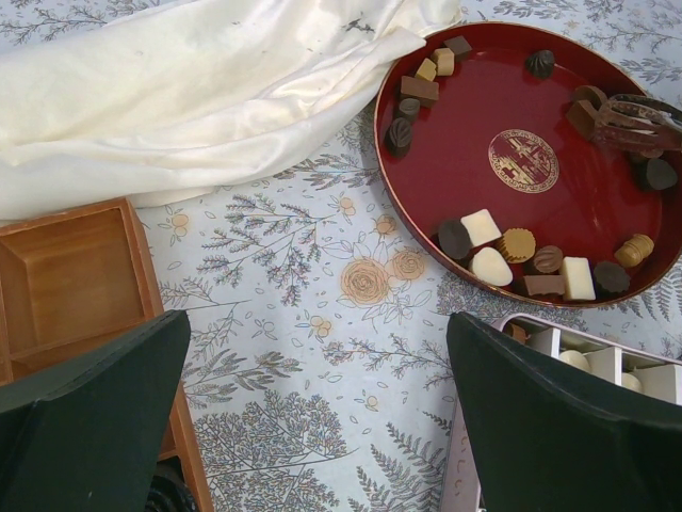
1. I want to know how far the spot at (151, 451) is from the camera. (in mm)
116 mm
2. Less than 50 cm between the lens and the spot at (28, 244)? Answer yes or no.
yes
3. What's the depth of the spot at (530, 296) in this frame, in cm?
36.7 cm
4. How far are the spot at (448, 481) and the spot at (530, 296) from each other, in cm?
15.4 cm
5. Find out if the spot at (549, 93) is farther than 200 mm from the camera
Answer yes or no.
yes
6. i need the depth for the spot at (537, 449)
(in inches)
3.5 in
